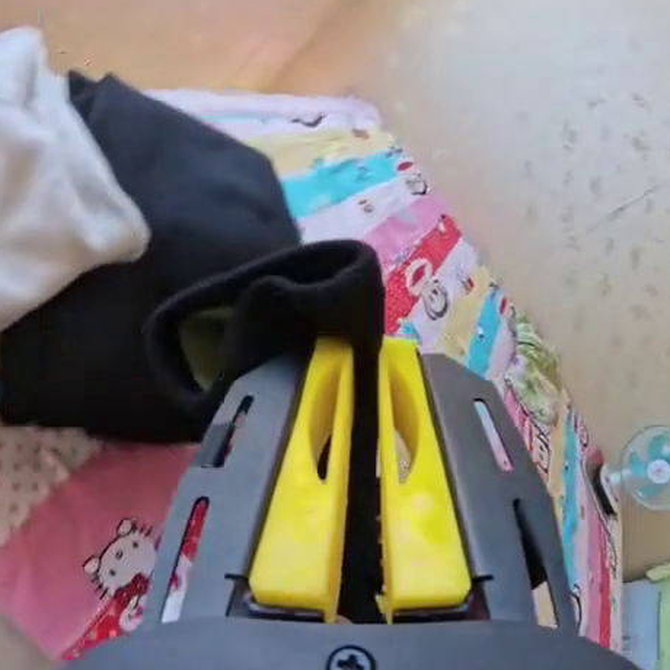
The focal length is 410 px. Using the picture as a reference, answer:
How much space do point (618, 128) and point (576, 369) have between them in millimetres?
1089

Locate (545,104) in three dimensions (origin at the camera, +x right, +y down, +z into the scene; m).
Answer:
(0.813, -0.926, 1.343)

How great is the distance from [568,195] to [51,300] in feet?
5.69

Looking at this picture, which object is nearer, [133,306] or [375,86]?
[133,306]

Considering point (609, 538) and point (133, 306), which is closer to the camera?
point (133, 306)

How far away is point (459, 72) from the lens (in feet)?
4.74

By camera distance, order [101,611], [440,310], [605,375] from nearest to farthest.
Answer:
1. [101,611]
2. [440,310]
3. [605,375]

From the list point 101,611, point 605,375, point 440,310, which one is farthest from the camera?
point 605,375

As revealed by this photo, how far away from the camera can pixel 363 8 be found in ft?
4.88

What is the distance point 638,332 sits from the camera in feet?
4.97

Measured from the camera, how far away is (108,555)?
37.3cm

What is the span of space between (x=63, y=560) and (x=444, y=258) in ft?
4.55

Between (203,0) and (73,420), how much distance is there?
1.45 m

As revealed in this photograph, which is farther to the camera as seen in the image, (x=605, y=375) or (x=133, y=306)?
(x=605, y=375)

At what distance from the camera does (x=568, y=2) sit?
111.6 cm

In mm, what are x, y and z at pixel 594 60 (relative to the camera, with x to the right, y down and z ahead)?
(976, -1079, 1174)

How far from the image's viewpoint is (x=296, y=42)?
5.353 ft

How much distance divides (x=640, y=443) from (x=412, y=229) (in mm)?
1395

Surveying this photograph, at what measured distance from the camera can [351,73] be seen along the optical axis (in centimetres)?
163.8

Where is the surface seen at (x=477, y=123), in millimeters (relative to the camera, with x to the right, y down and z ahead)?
(570, -880, 1501)

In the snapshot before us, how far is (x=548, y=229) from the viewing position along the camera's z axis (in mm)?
1543

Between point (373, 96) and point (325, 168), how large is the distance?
798 mm

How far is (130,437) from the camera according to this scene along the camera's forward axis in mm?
438
